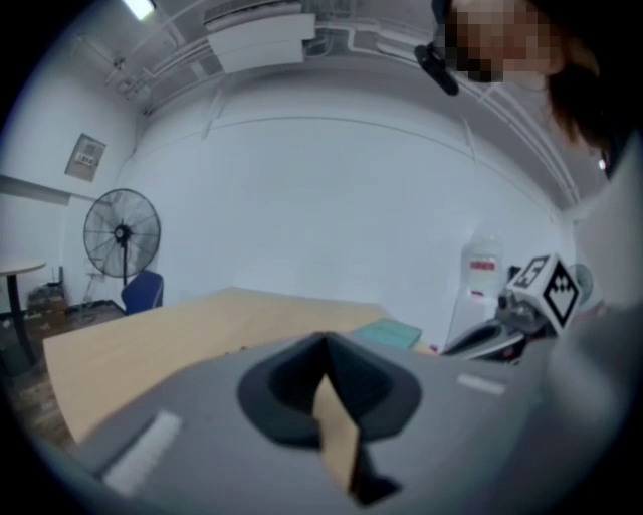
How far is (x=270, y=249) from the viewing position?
0.964 meters

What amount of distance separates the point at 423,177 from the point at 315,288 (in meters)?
1.150

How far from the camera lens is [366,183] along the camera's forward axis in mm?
962

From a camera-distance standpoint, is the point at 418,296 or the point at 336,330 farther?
the point at 418,296

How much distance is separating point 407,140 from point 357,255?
106.2 centimetres

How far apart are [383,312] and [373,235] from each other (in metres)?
0.481

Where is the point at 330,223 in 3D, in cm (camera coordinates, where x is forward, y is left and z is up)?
(96.3, -4.7, 21.9)

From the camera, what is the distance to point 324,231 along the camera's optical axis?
3.158ft

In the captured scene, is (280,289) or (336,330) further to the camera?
(280,289)

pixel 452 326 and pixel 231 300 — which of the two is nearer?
pixel 231 300

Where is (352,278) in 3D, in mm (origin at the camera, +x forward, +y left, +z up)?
(959, -189, -132)

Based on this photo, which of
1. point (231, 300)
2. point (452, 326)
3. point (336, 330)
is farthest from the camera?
point (452, 326)

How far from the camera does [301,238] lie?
3.160 feet

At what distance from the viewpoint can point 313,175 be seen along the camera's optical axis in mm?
967

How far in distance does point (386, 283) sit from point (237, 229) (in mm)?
1080

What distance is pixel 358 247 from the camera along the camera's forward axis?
96.0cm

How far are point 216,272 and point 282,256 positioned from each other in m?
0.524

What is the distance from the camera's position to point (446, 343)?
0.928 metres

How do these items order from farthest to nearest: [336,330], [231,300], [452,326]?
[452,326]
[231,300]
[336,330]

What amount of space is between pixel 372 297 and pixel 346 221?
0.525m

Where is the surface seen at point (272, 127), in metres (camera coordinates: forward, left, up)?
(0.979, 0.408, 1.066)

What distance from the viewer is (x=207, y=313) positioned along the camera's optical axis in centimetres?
47.4

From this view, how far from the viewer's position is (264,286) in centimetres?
96.0
